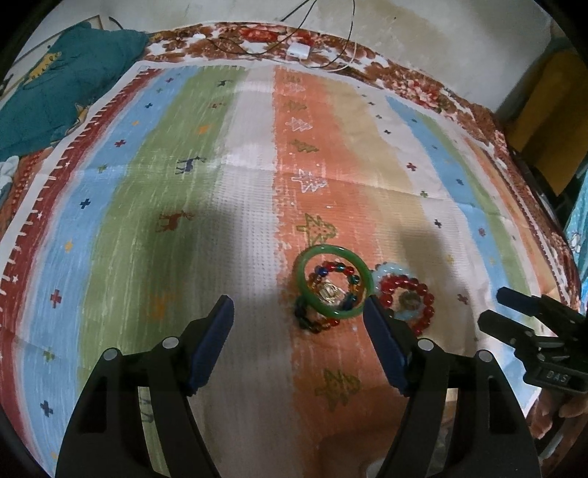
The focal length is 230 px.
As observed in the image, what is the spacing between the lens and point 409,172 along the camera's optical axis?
0.334 metres

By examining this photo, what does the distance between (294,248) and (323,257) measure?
2.9cm

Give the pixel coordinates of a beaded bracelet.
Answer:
[321, 324]

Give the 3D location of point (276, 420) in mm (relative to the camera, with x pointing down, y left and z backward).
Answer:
(132, 16, -130)

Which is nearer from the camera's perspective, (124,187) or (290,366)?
(290,366)

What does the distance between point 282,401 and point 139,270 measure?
0.159 meters

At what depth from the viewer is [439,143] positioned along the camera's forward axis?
455 millimetres

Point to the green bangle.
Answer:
[333, 282]

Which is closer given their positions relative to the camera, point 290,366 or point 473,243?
point 290,366

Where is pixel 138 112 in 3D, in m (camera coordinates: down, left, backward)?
(-0.225, 0.275, -0.268)

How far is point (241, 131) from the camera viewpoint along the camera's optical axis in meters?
0.282

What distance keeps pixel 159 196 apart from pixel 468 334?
0.388 meters

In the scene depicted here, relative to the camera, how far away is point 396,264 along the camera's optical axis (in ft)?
0.756

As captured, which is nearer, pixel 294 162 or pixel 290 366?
pixel 290 366

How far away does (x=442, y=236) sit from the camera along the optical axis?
27.6cm

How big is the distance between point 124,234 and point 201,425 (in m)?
0.180

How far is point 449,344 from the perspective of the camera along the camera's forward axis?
19.4 cm

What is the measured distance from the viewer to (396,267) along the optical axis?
8.98 inches

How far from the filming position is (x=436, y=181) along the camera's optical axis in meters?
0.345
